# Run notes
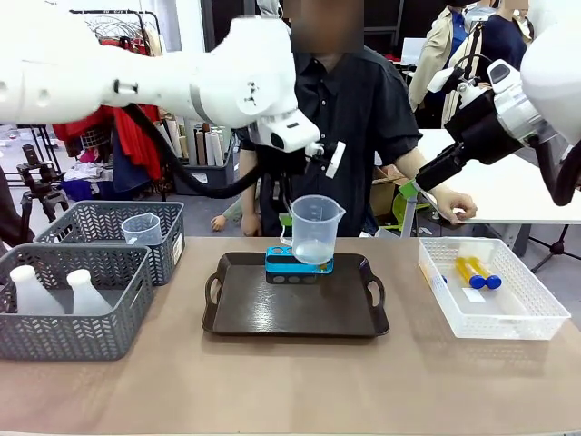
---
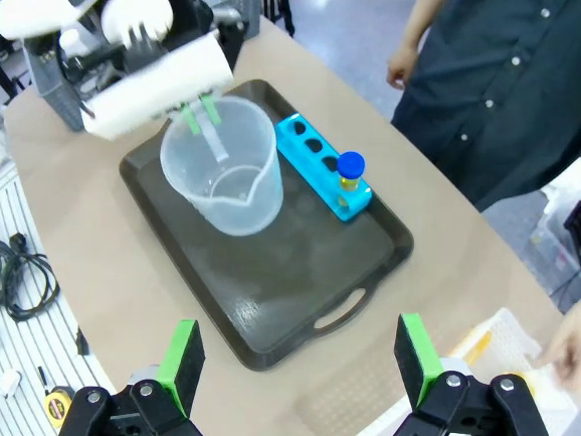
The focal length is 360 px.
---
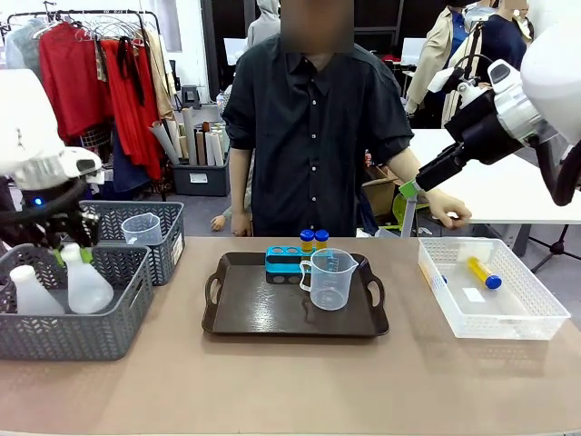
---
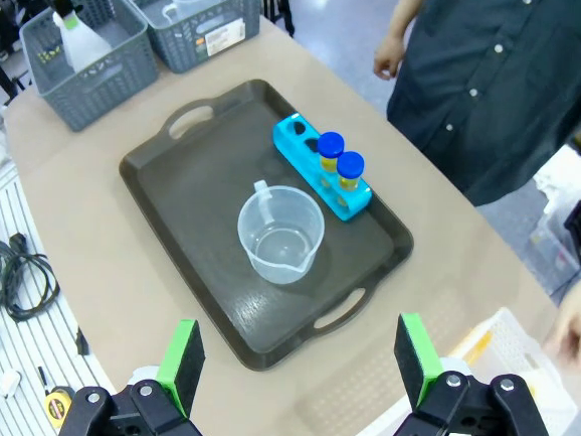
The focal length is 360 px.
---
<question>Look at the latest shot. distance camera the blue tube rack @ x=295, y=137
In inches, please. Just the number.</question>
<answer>20.2</answer>
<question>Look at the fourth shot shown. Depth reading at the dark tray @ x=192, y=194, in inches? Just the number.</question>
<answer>21.3</answer>
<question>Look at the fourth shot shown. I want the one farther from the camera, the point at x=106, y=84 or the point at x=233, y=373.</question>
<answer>point at x=106, y=84</answer>
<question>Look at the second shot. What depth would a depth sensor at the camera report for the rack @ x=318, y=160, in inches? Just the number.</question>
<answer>19.5</answer>
